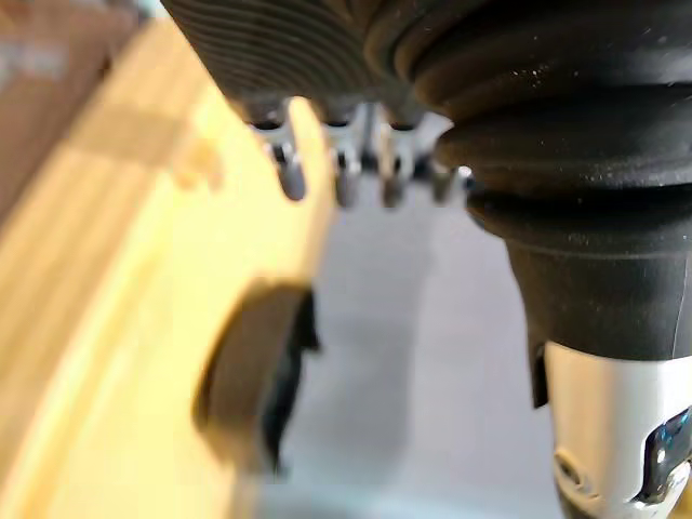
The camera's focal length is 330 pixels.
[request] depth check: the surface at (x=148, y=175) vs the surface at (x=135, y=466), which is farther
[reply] the surface at (x=135, y=466)
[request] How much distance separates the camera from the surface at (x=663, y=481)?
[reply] 61 millimeters
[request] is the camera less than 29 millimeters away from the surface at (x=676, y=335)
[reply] no
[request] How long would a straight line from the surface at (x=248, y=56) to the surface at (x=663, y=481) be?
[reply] 129 millimeters
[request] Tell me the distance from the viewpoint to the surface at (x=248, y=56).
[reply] 83 millimeters
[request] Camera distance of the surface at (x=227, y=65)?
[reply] 86 millimeters
